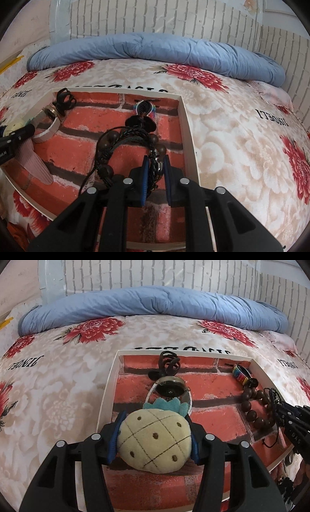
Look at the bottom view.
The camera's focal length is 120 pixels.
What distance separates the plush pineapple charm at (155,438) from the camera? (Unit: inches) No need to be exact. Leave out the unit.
3
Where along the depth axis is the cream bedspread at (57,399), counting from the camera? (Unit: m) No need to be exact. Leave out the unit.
0.17
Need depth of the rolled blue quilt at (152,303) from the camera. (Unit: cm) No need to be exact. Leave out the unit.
48
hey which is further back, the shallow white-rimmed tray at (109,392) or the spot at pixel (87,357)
spot at pixel (87,357)
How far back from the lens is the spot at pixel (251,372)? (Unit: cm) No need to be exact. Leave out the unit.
25
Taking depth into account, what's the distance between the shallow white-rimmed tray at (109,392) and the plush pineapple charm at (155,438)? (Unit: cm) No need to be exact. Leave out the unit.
11
